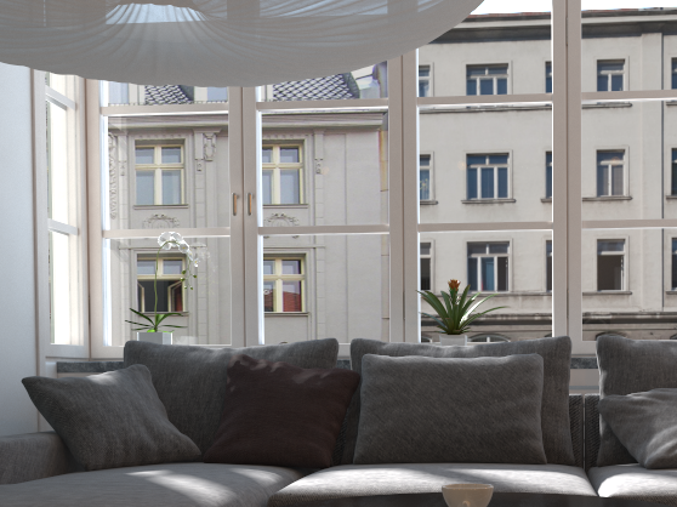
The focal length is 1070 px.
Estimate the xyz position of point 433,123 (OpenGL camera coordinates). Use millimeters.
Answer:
(5391, 7229, -61625)

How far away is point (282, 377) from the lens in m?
3.84

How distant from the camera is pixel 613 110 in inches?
2273

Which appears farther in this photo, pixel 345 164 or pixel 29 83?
pixel 345 164

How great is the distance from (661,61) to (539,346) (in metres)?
56.3

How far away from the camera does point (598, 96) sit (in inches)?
178

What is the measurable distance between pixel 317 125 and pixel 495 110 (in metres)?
10.1

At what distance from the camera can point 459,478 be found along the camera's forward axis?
3110 millimetres

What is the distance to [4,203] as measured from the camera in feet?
13.6

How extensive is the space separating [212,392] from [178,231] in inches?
41.8

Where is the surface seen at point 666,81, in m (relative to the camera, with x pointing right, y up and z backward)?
(17.15, 8.95, -56.60)

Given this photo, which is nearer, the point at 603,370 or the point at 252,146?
the point at 603,370

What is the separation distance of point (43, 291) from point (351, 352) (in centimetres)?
127

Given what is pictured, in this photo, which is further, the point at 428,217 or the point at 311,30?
the point at 428,217

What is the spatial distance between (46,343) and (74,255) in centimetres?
1788

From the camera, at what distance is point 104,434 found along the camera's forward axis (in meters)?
3.58

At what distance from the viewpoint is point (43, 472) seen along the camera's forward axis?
346 cm

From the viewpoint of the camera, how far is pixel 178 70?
8.60 ft

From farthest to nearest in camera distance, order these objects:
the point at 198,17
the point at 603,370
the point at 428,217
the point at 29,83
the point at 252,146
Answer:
1. the point at 428,217
2. the point at 252,146
3. the point at 29,83
4. the point at 603,370
5. the point at 198,17

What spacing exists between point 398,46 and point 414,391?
1.50 meters

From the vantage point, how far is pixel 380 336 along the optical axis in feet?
199

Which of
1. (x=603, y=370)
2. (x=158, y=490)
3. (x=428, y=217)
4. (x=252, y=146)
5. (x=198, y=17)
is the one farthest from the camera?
(x=428, y=217)

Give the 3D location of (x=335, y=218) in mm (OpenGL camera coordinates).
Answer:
(-131, 1901, -62096)
